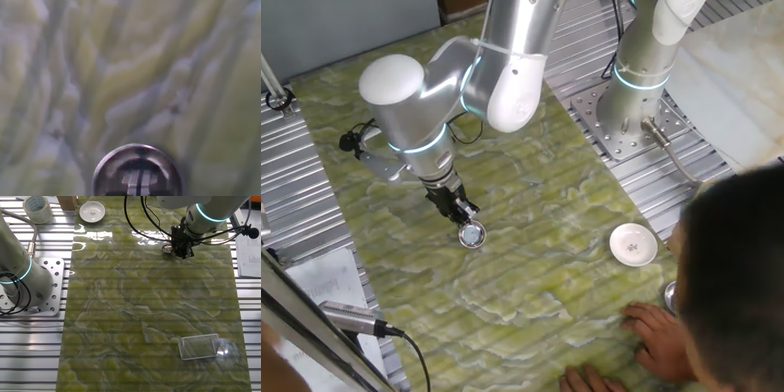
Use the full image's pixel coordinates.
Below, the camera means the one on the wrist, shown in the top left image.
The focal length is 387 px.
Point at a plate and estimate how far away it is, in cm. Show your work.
Position in the image: (137, 172)
Edge pixels: (94, 173), (178, 173)
Apparent span = 178 - 94 = 84 px
Physical span ~ 5.7 cm
Distance = focal length * physical span / apparent span = 387 * 5.7 / 84 = 26.3 cm
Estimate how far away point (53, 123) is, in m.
0.261
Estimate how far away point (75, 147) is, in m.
0.262
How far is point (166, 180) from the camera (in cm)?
25.5
